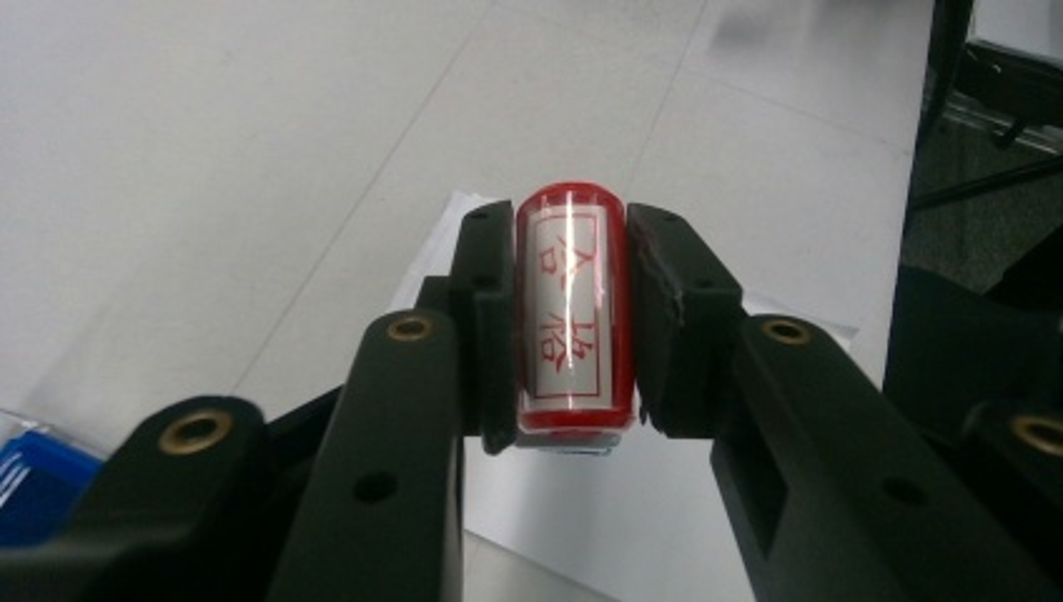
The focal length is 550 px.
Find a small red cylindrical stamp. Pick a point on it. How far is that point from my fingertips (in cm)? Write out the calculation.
Where the fingertips would meet: pixel (555, 277), depth ≈ 10.8 cm
Small red cylindrical stamp: pixel (572, 317), depth ≈ 10.1 cm
Ahead = object depth − fingertip depth = 10.1 − 10.8 = -0.7 cm
Right of the fingertips ≈ 0.3 cm
Down from the fingertips ≈ 0.8 cm
Straight-line distance = √(ahead² + right² + down²) = √((-0.7)² + 0.3² + 0.8²) = 1.1 cm
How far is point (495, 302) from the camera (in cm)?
8.4
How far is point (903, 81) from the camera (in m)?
0.251
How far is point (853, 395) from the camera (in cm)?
6.6
